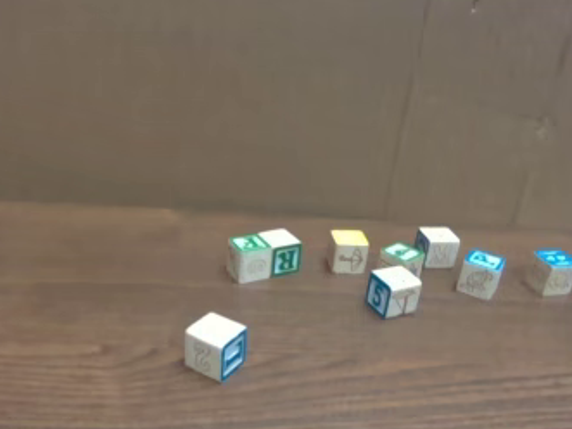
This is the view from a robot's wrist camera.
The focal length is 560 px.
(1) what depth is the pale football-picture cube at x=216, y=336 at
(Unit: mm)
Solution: 367 mm, roughly.
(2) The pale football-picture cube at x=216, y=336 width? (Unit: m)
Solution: About 0.045 m, judging by the image.
